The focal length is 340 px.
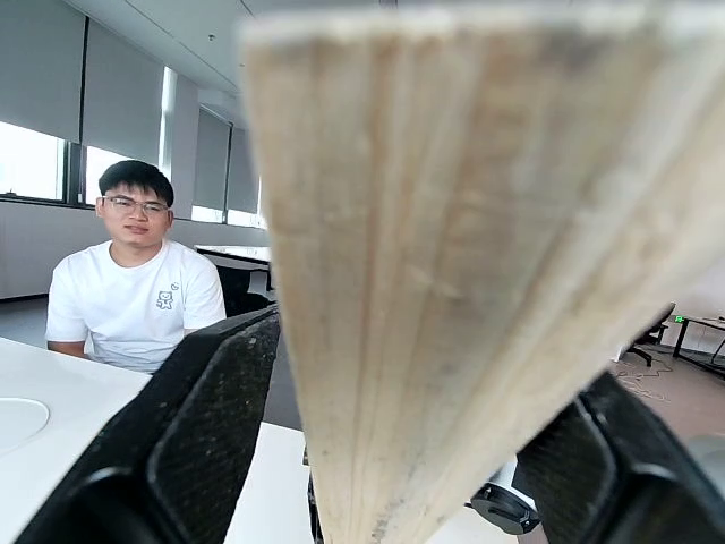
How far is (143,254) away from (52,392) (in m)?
0.51

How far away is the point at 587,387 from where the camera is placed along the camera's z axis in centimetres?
6.1

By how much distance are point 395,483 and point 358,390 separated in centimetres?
2.9

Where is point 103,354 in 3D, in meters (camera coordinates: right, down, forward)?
(-0.862, 0.190, 1.097)

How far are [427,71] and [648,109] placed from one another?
0.081ft

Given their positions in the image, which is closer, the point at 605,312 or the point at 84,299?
the point at 605,312

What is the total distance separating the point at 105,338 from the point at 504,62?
4.462ft

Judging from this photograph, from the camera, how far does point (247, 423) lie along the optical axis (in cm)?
7.4

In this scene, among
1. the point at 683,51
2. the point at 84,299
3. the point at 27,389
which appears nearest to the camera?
the point at 683,51

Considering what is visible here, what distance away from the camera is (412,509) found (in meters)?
0.08

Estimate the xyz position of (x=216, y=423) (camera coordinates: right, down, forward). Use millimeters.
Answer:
(-29, 24, 63)

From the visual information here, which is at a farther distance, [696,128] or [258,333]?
[258,333]

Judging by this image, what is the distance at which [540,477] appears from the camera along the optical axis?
0.227ft

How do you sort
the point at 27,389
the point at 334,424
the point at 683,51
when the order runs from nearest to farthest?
the point at 683,51
the point at 334,424
the point at 27,389

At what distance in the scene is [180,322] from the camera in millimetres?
1154

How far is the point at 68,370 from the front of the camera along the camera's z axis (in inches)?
31.56

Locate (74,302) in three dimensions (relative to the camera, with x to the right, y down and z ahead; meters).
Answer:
(-0.901, 0.023, 1.032)

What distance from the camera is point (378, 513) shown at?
87 mm

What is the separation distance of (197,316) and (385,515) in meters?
1.24

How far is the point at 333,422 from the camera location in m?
0.07

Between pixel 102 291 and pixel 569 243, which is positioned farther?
pixel 102 291

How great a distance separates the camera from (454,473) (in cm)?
7.7

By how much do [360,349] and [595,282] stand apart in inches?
1.44
